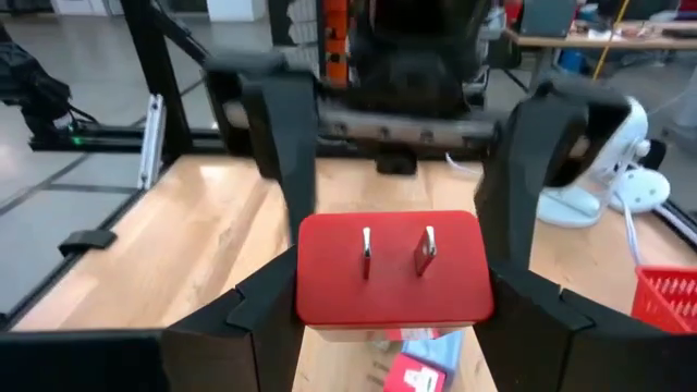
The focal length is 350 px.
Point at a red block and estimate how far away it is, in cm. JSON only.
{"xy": [417, 374], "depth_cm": 25.3}
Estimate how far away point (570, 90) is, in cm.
13.9
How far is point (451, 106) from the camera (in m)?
0.159
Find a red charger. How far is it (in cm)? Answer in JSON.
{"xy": [393, 270], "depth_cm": 7.6}
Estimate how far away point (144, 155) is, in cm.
53.9
